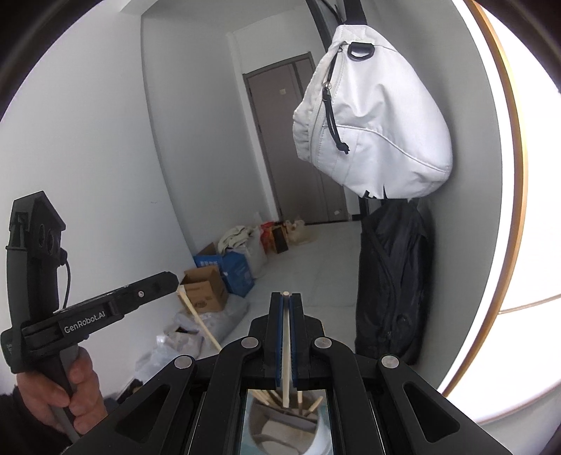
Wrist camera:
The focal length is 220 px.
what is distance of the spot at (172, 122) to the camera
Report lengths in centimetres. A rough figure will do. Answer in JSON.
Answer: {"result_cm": 124}
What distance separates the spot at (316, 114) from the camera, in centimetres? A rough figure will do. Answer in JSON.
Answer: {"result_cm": 21}
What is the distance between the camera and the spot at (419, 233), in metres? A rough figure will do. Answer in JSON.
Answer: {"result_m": 0.33}
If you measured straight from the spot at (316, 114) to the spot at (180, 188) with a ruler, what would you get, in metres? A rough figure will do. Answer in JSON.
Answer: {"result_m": 1.40}
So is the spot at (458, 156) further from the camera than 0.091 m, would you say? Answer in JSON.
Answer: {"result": true}
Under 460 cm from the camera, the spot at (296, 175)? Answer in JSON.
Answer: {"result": true}
